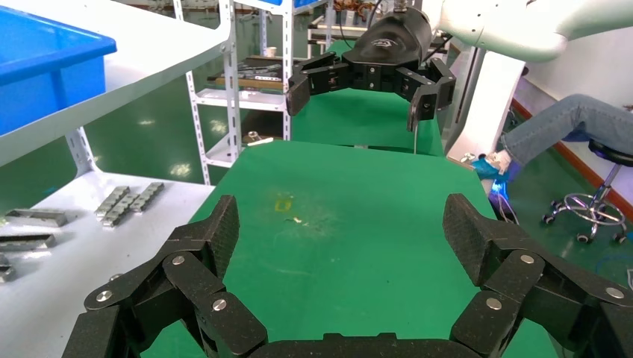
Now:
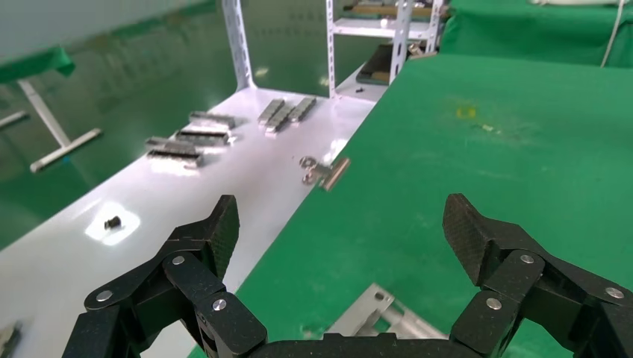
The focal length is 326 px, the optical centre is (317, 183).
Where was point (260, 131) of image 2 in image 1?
[97, 226]
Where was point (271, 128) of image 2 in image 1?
[108, 222]
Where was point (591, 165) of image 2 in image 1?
[368, 252]
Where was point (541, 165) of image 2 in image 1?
[331, 257]
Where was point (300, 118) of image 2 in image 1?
[143, 208]
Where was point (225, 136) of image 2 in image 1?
[51, 237]
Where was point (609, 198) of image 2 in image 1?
[373, 284]
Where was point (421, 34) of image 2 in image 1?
[277, 107]
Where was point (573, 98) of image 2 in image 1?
[369, 184]
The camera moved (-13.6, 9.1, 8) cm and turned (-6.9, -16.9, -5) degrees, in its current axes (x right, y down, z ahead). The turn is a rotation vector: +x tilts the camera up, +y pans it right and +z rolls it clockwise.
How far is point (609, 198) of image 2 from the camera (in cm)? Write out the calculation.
Match in image 1: (373, 284)
Lens distortion: small
Without the rotation = (373, 284) rotated by (6.9, 16.9, 5) degrees = (468, 259)
Shift in x = 468 − 609 = -141 px
Pixels from centre = 468 − 317 = 151 px
Depth = (focal length × move right − pixels from centre × move ahead) ÷ shift = (326 × (-13.6) − 151 × 8) ÷ (-141) = (-4433.6 − 1208) ÷ (-141) = -5641.6 ÷ (-141) = 40.0 cm
